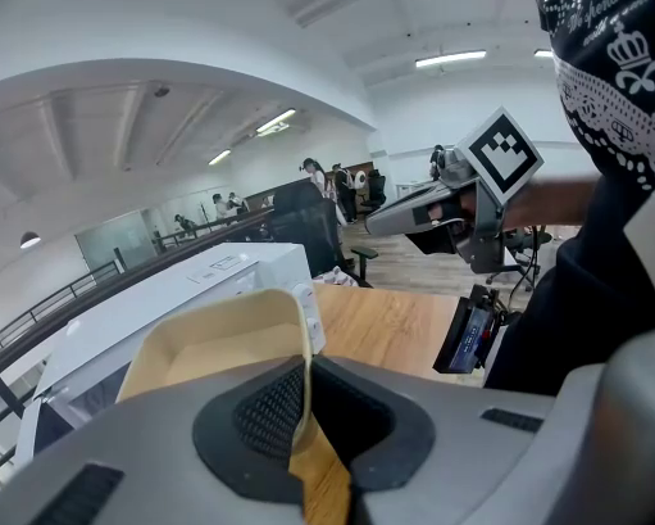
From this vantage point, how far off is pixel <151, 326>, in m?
Approx. 0.151 meters.
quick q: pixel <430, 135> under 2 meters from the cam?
No.
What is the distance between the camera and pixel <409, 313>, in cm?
Approx. 48.4 centimeters.
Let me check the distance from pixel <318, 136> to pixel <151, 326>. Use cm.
Approx. 565.6 centimeters.
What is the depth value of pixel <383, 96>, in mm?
Approx. 3784 millimeters.
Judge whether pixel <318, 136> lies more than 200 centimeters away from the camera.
Yes.
